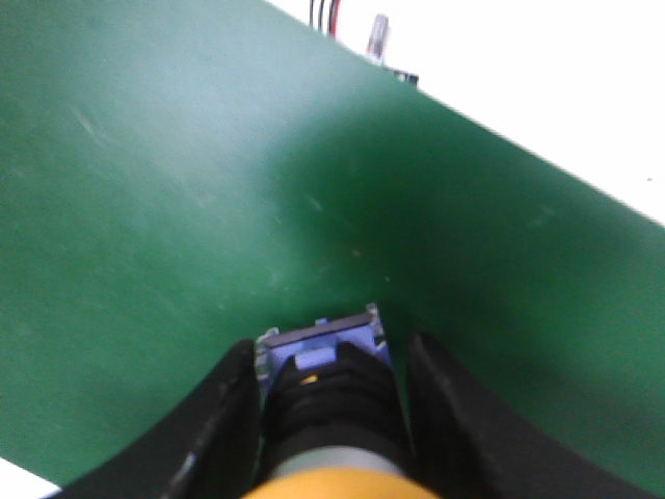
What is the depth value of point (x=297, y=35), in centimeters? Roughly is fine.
13
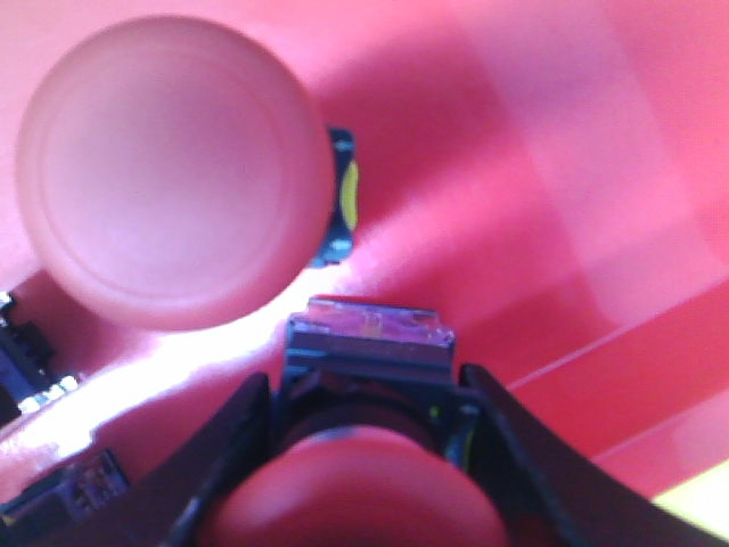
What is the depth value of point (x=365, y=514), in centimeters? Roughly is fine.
6
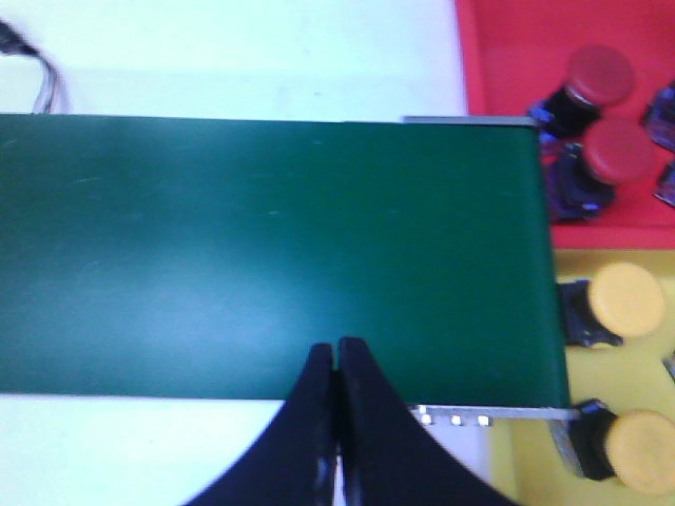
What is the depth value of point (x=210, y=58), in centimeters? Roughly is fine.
37
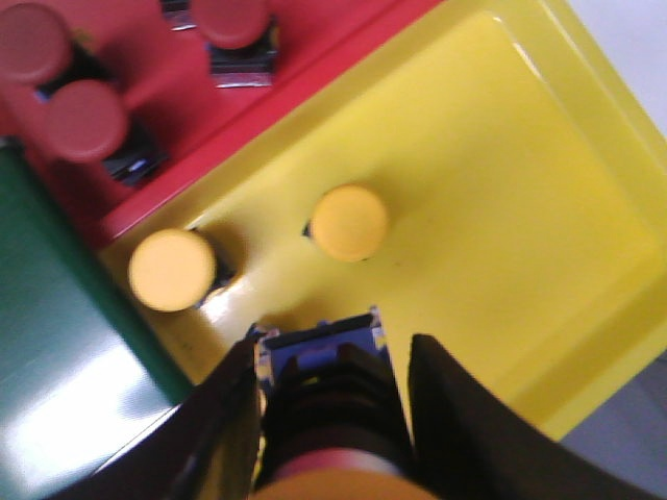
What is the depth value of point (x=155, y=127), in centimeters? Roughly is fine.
32
